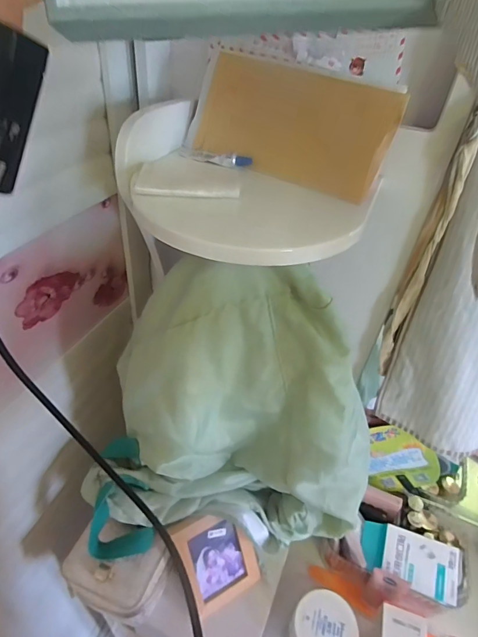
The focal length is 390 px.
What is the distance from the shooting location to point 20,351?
0.482 meters

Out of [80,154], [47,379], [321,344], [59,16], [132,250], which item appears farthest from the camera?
[132,250]

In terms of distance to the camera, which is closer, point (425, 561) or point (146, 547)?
point (146, 547)

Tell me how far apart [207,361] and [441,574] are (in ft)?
1.870

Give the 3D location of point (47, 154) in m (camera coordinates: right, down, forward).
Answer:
(-0.203, -0.174, 0.416)

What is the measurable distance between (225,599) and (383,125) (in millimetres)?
685

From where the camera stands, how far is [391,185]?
0.467 metres

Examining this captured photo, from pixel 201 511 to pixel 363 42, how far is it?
0.634m

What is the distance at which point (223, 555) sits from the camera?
61.7 cm

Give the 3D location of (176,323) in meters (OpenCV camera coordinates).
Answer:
(-0.069, 0.005, 0.433)

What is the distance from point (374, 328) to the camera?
590 mm

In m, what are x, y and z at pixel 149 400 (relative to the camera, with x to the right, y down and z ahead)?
(-0.110, 0.101, 0.481)

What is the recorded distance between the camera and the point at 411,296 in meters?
0.519

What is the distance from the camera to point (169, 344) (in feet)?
1.443

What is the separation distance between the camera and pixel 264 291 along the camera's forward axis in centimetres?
41.3

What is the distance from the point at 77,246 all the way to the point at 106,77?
0.677 ft

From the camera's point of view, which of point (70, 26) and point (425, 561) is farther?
point (425, 561)

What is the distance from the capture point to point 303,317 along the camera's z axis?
415mm

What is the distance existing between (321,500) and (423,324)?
273 millimetres

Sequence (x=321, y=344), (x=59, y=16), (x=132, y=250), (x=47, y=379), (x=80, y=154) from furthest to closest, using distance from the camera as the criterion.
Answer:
(x=132, y=250) > (x=47, y=379) > (x=80, y=154) > (x=321, y=344) > (x=59, y=16)

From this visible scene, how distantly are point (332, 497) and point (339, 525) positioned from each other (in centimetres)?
9.0

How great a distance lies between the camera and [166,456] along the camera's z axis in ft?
1.694

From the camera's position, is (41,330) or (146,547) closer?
(41,330)
